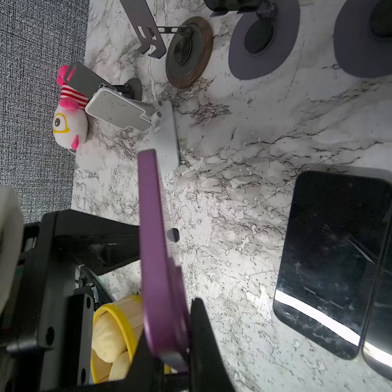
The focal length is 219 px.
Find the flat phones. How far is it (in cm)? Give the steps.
Pixel: (333, 261)
Opposite edges: (309, 338), (349, 174)
Size in pixels = √((349 − 309)² + (338 − 174)²) = 169 px
Actual size ≈ 14.6 cm
Distance = focal length × actual size ÷ size in pixels = 219 × 14.6 ÷ 169 = 18.9 cm
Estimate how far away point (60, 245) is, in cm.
13.2
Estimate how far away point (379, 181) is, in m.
0.170
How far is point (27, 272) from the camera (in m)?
0.115
